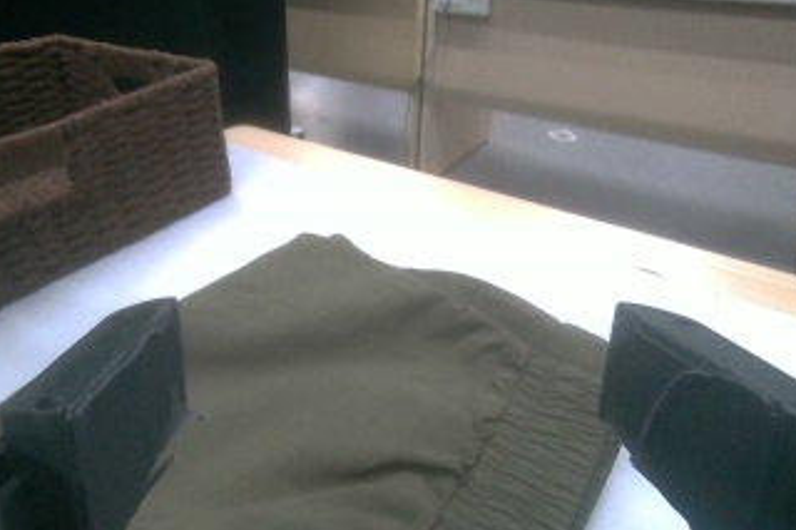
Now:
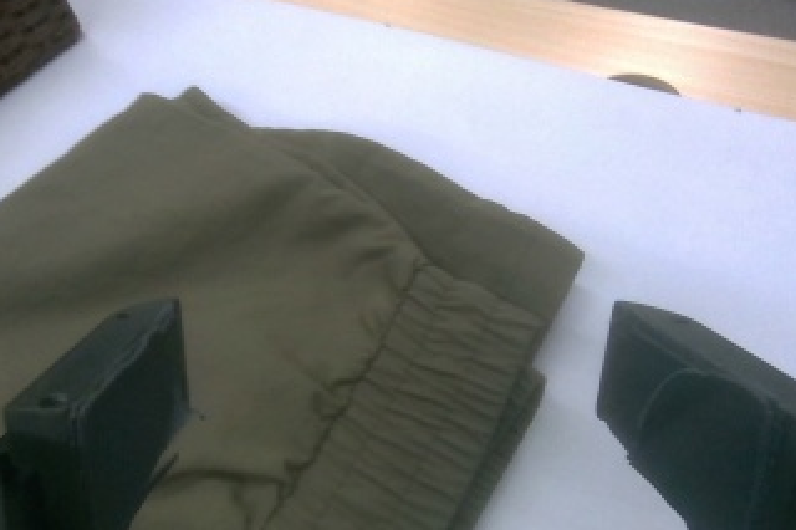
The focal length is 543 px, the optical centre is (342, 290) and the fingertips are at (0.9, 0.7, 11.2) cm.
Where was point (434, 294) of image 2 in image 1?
[545, 370]
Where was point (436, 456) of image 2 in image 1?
[561, 467]
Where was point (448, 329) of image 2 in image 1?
[559, 391]
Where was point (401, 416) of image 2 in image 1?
[532, 443]
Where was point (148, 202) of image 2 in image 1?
[325, 299]
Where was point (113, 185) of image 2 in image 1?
[293, 287]
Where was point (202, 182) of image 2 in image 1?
[366, 291]
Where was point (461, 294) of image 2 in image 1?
[564, 370]
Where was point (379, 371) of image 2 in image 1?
[512, 416]
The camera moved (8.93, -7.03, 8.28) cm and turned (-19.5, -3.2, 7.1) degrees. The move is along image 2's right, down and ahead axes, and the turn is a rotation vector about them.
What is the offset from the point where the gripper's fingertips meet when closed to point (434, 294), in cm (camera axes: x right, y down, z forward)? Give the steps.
Match in image 1: (545, 370)
Lens distortion: small
Without the rotation = (545, 370) rotated by (19.5, 3.2, -7.1) degrees = (581, 154)
Disparity in x = 581 − 434 = 147 px
Pixels from centre = 581 − 342 = 239 px
Depth = (focal length × move right − pixels from centre × move ahead) / disparity = (543 × 8.93 − 239 × 8.28) / 147 = (4848.99 − 1978.92) / 147 = 2870.07 / 147 = 19.5 cm
Right of the camera = (x − centre x) × depth / focal length = (434 − 342) × 19.5 / 543 = 3.3 cm
Down from the camera = (y − centre y) × depth / focal length = (294 − 290) × 19.5 / 543 = 0.1 cm
From the fingertips = (right, down, depth) − fingertips = (3.3, 0.1, 19.5) − (0.9, 0.7, 11.2) = (2.4, -0.6, 8.3) cm
If I closed now, would that point be between the fingertips? no
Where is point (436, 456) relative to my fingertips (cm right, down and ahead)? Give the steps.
Match in image 1: (561, 467)
Lens distortion: small
Without the rotation = (561, 467) rotated by (19.5, 3.2, -7.1) degrees = (596, 249)
Disparity in y = 249 − 456 = -207 px
Pixels from centre = 249 − 290 = -41 px
Depth = (focal length × move down − pixels from centre × move ahead) / disparity = (543 × (-7.03) − (-41) × 8.28) / (-207) = (-3817.29 − (-339.48)) / (-207) = -3477.81 / (-207) = 16.8 cm
Right of the camera = (x − centre x) × depth / focal length = (436 − 342) × 16.8 / 543 = 2.9 cm
Down from the camera = (y − centre y) × depth / focal length = (456 − 290) × 16.8 / 543 = 5.1 cm
From the fingertips = (right, down, depth) − fingertips = (2.9, 5.1, 16.8) − (0.9, 0.7, 11.2) = (2.0, 4.4, 5.6) cm
If I closed now, would that point be between the fingertips? no
